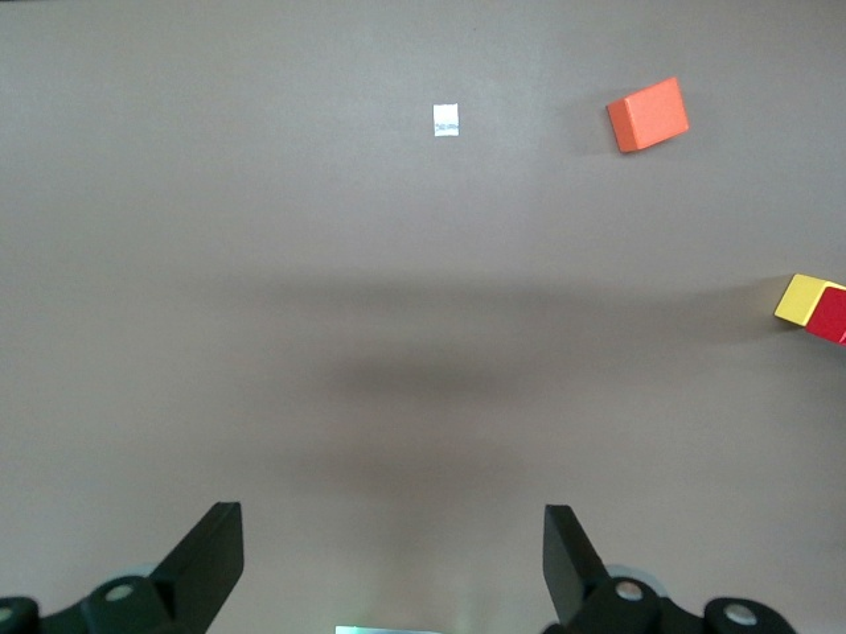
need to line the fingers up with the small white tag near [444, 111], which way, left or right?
Right
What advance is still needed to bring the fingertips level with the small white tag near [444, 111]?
About 14.3 inches
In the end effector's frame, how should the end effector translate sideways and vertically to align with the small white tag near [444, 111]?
Right 1.1 inches and up 9.5 inches
